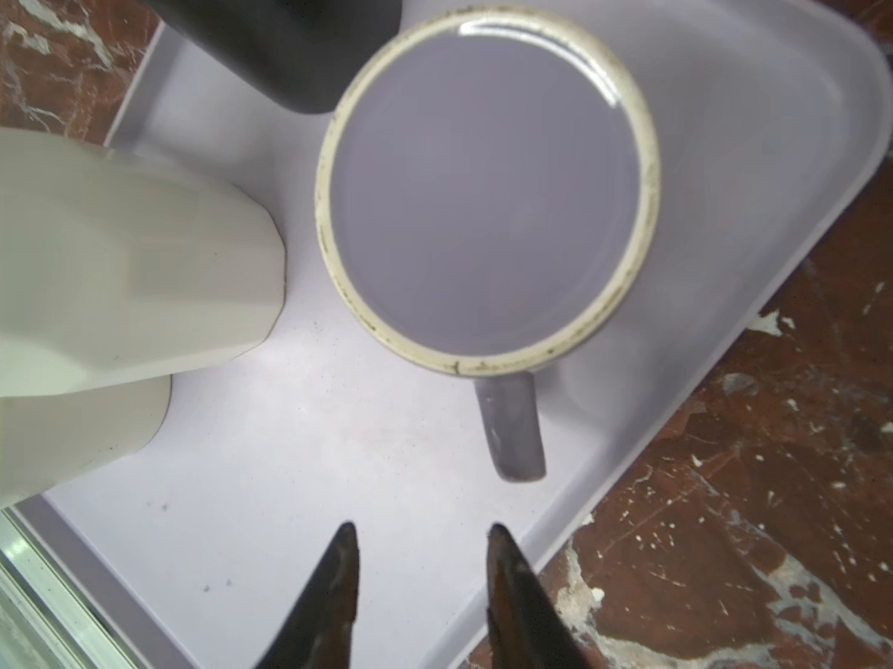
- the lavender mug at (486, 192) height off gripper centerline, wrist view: up by 6.9 cm
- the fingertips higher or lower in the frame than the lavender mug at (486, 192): lower
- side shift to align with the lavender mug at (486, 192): right by 1.4 cm
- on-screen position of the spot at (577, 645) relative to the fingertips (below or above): below
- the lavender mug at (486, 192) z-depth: 8.8 cm
